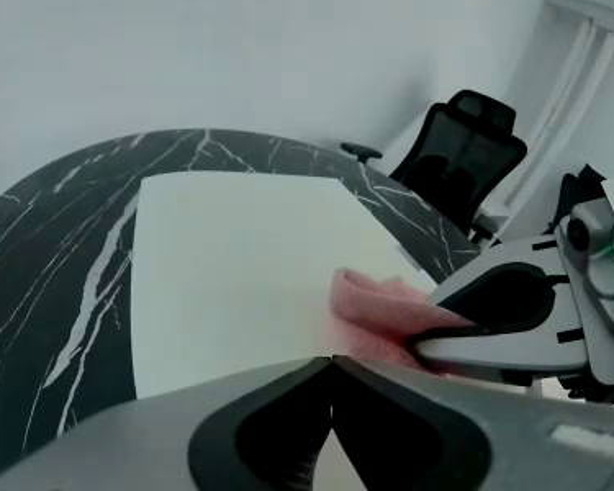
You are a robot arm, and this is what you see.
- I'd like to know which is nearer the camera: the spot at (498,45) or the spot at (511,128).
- the spot at (511,128)
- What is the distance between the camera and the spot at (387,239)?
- 0.258m
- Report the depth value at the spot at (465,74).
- 1.017m
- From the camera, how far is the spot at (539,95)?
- 1.131m
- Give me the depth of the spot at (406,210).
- 0.447m
